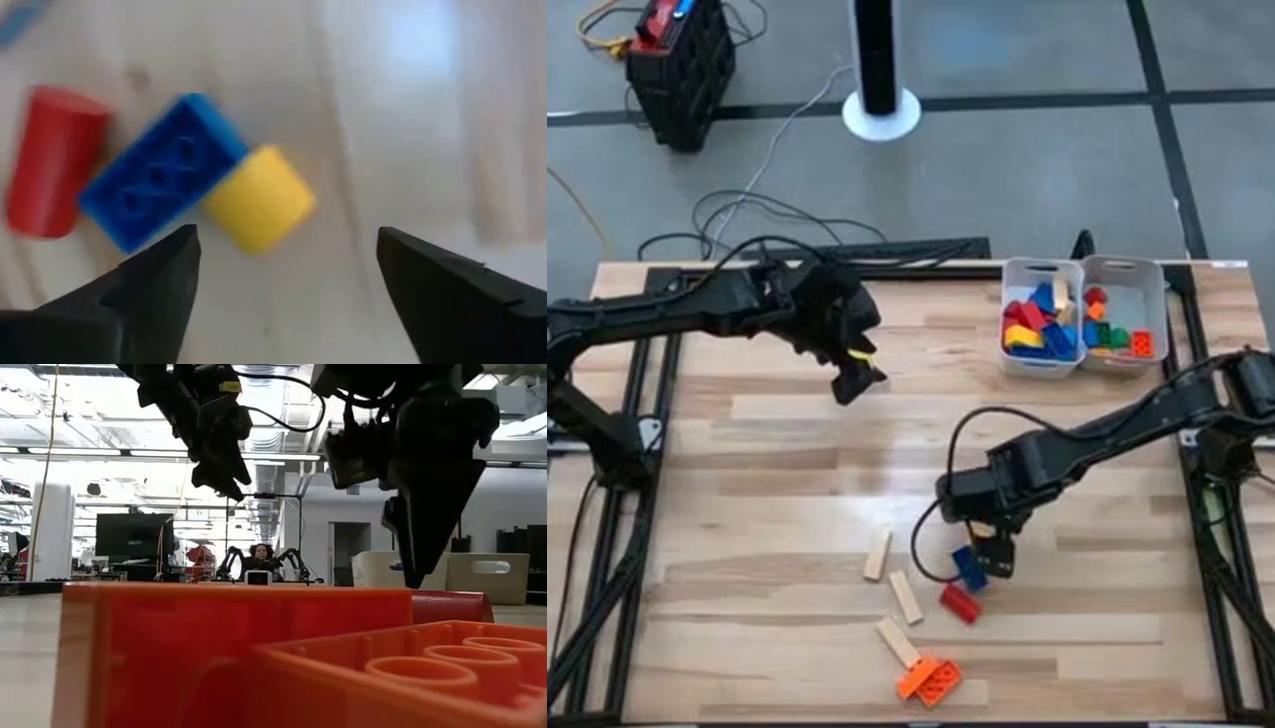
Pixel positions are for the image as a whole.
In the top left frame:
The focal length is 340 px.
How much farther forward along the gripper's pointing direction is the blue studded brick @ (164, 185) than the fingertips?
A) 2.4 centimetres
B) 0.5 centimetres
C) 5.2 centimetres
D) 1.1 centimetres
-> A
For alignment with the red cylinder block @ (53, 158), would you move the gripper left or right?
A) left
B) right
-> A
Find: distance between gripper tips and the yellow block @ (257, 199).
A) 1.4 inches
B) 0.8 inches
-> B
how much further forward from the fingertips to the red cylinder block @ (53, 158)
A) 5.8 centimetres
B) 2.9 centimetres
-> B
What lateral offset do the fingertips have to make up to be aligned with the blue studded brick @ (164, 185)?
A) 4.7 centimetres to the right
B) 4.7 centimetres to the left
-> B
